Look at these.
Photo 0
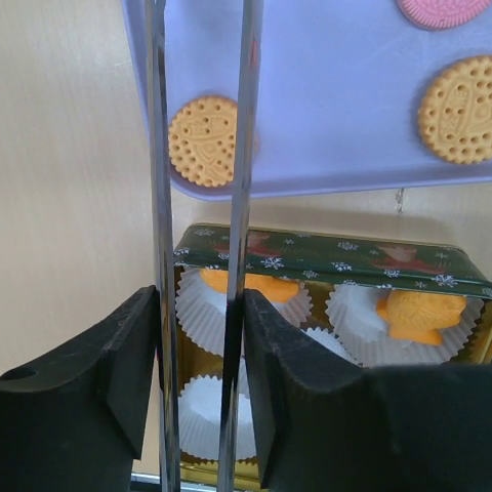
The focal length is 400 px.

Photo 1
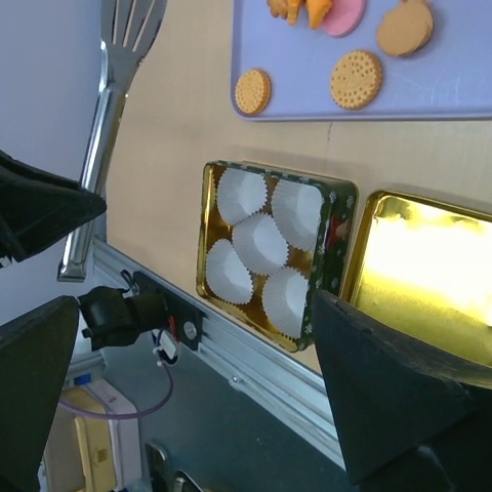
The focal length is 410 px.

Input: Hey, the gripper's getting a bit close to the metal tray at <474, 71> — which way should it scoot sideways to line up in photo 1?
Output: right
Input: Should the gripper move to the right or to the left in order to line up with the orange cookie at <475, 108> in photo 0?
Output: right
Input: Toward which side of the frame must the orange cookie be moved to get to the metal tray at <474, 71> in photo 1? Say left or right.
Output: right
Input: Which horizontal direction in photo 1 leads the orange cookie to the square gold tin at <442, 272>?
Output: right
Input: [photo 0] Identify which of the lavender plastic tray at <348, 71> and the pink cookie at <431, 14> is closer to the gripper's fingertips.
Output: the lavender plastic tray
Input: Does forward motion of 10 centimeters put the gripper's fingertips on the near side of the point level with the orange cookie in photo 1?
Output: yes
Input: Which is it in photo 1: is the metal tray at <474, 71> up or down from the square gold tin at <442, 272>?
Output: up
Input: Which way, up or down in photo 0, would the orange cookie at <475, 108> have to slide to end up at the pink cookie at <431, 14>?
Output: up
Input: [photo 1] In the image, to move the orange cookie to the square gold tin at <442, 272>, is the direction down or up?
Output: down
